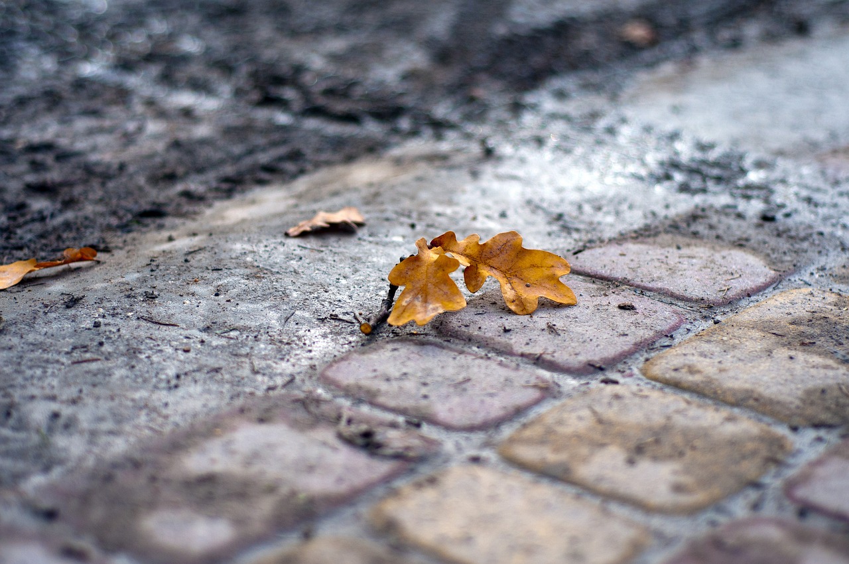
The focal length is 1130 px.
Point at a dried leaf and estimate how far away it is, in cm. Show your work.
Location: (510, 269)
Opposite edges: (434, 239), (576, 300)
Size in pixels = √((576 - 434)² + (300 - 239)²) = 155 px
Real size ≈ 9.4 cm
Depth = focal length × real size / size in pixels = 1130 × 9.4 / 155 = 68.5 cm
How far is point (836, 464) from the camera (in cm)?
53.9
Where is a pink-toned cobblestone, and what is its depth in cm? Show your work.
Location: (567, 327)
Opposite edges: (438, 329), (682, 320)
Size in pixels = √((682 - 438)² + (329 - 320)²) = 244 px
Real size ≈ 14.2 cm
Depth = focal length × real size / size in pixels = 1130 × 14.2 / 244 = 65.8 cm
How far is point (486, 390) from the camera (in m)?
0.592
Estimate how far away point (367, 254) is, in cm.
76.1
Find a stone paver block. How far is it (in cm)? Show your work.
Location: (647, 448)
Opposite edges: (509, 437), (782, 455)
Size in pixels = √((782 - 509)² + (455 - 437)²) = 274 px
Real size ≈ 13.3 cm
Depth = focal length × real size / size in pixels = 1130 × 13.3 / 274 = 54.9 cm
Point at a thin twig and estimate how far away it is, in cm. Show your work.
Location: (381, 312)
Opposite edges: (365, 333), (397, 286)
Size in pixels = √((397 - 365)² + (333 - 286)²) = 57 px
Real size ≈ 3.3 cm
Depth = focal length × real size / size in pixels = 1130 × 3.3 / 57 = 65.4 cm
